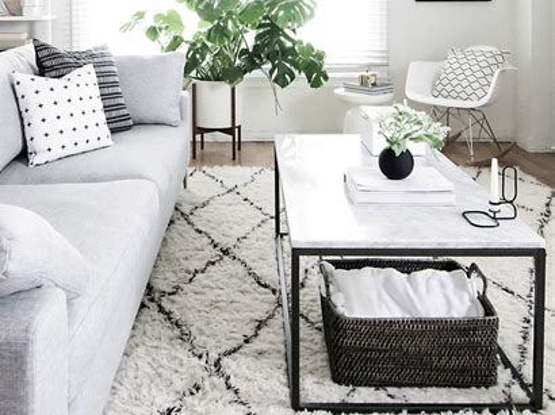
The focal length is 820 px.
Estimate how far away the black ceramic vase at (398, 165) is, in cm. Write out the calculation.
Edges: (378, 163), (414, 163)
True size: about 11.4 cm
Apparent size = 414 - 378 = 36 px
Distance = focal length * true size / apparent size = 820 * 11.4 / 36 = 259.7 cm
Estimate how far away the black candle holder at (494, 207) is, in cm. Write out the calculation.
Edges: (491, 165), (491, 229)
True size: about 17.5 cm
Apparent size = 229 - 165 = 64 px
Distance = focal length * true size / apparent size = 820 * 17.5 / 64 = 224.2 cm
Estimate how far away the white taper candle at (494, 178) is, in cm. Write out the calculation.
Edges: (495, 157), (495, 204)
True size: about 13.0 cm
Apparent size = 204 - 157 = 47 px
Distance = focal length * true size / apparent size = 820 * 13.0 / 47 = 226.8 cm
